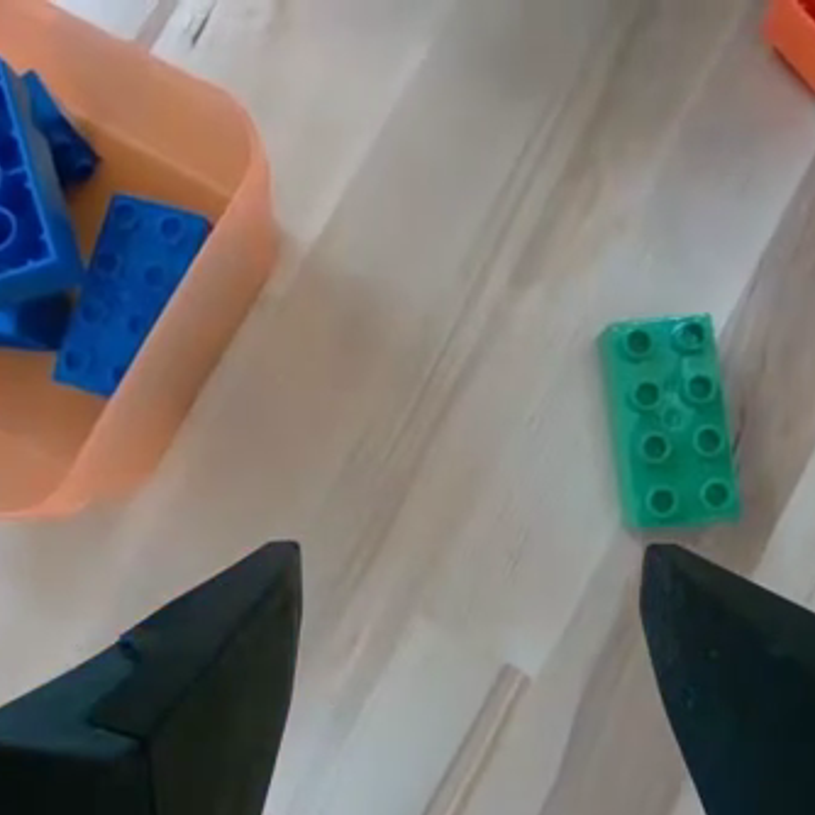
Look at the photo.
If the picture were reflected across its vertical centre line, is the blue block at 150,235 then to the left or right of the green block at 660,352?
right
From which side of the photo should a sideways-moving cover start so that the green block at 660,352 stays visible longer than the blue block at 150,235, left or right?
left
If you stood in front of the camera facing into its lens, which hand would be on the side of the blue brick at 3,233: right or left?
right
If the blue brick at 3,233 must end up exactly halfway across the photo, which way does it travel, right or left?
right
